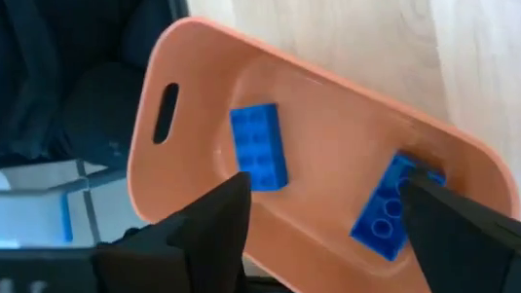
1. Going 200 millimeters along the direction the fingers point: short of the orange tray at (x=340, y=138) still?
nope
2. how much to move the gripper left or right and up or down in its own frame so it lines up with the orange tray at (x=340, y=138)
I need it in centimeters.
2.4 centimeters right, 3.1 centimeters down
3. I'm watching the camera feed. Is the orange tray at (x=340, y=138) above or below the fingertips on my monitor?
above
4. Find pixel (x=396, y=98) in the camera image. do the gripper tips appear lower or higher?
lower
